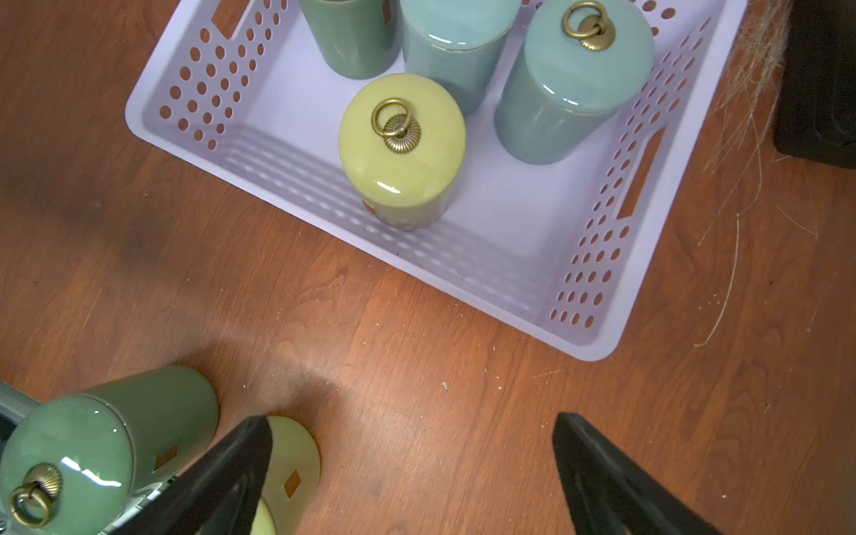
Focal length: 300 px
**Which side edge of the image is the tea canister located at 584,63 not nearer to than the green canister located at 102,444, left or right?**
left

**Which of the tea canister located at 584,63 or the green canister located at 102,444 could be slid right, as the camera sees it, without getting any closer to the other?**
the tea canister

